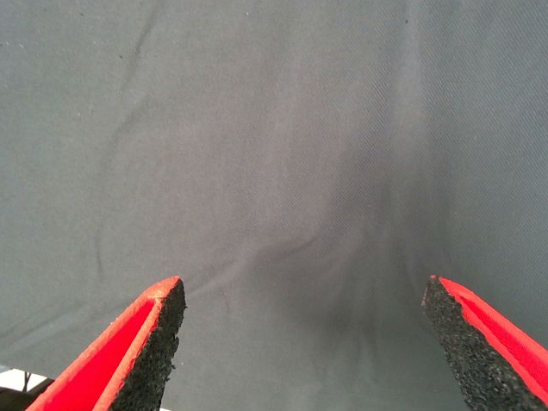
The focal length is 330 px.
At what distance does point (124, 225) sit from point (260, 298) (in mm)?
84

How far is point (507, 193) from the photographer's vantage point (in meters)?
0.160

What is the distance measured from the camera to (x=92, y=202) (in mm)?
179

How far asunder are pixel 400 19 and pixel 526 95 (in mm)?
68

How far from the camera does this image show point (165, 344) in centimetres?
8.0

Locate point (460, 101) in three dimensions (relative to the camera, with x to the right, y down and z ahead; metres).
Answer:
(0.087, -0.048, 0.153)

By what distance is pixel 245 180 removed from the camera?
0.169 m

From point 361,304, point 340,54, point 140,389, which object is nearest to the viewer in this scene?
point 140,389

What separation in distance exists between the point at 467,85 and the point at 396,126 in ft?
0.118

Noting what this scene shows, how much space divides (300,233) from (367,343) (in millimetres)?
73

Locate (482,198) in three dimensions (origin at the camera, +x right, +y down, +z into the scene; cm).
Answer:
(10.2, -0.3, 16.1)

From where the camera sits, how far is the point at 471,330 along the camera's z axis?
0.075m

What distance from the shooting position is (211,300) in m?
0.184

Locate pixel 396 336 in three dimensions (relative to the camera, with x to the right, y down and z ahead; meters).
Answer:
(0.067, 0.072, 0.178)

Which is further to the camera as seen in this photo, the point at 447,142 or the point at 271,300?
the point at 271,300

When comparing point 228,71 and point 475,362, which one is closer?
point 475,362

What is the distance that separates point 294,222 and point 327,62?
0.258ft

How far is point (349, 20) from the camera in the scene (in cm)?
15.0

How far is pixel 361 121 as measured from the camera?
0.521 ft

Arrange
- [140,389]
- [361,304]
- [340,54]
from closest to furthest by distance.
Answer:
[140,389]
[340,54]
[361,304]

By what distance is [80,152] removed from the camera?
0.174 metres
